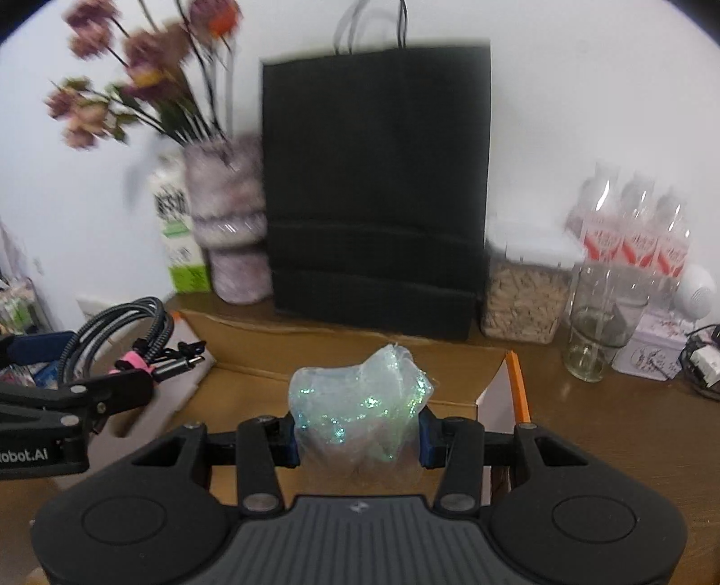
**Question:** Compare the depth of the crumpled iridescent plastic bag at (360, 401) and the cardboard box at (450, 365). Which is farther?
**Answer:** Looks like the cardboard box.

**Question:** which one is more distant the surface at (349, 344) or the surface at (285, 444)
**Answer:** The surface at (349, 344) is farther.

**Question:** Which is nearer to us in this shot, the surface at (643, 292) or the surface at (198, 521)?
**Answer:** The surface at (198, 521) is closest.

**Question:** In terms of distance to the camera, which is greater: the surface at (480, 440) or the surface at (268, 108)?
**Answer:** I'd go with the surface at (268, 108).

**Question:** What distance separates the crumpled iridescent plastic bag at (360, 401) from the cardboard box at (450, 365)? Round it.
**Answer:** Straight line: 7 inches.

